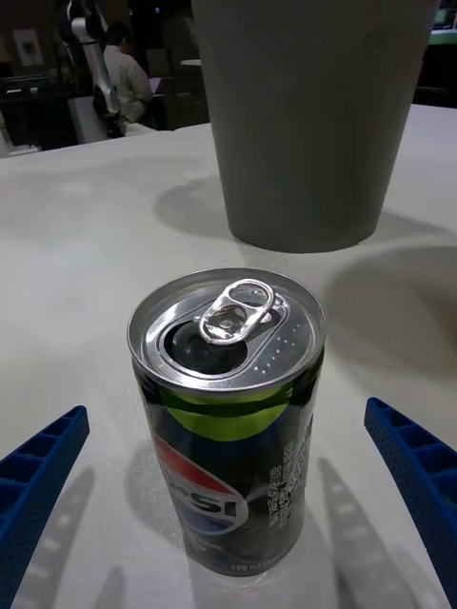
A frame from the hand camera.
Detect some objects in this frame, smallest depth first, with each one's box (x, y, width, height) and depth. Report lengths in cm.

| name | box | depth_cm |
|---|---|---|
| black Pepsi can | [129, 268, 196, 308] | 9.0 |
| gray bin | [193, 0, 240, 252] | 26.2 |

